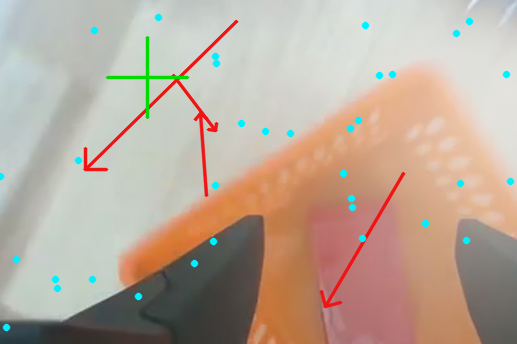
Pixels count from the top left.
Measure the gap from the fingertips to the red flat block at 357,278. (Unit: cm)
Distance is 6.2 centimeters.
